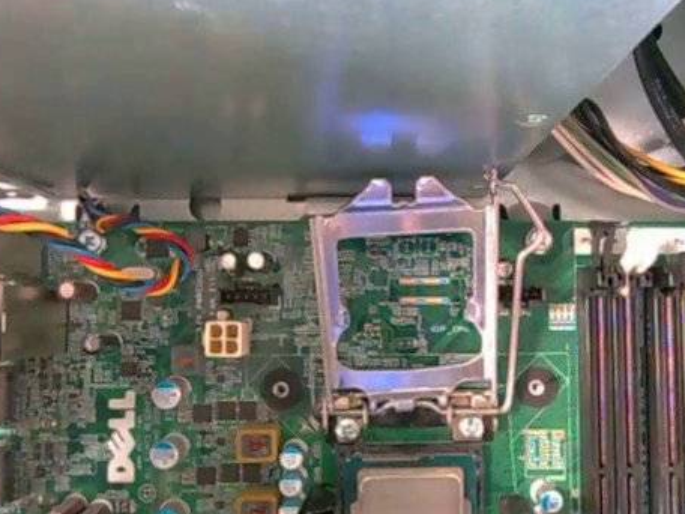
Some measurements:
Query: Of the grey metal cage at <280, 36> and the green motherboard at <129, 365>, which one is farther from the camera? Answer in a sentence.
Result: The green motherboard is further away.
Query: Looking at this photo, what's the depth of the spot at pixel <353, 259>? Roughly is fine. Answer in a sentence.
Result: The spot at pixel <353, 259> sits about 178 millimeters away.
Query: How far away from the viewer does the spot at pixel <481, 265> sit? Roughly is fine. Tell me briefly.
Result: Maybe 154 millimeters.
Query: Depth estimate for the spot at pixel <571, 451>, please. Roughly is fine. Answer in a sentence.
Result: That's 170 millimeters.
